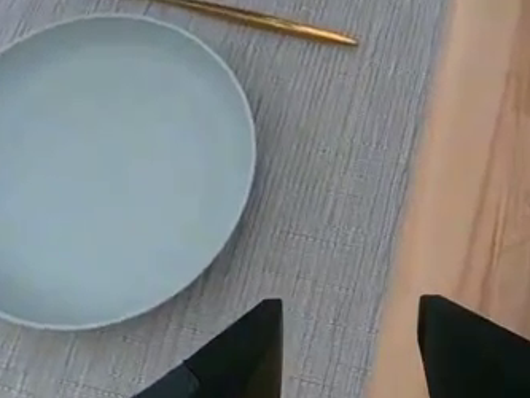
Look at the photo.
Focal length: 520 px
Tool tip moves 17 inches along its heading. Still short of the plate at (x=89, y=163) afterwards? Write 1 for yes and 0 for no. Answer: 0
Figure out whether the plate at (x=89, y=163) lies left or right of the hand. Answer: left
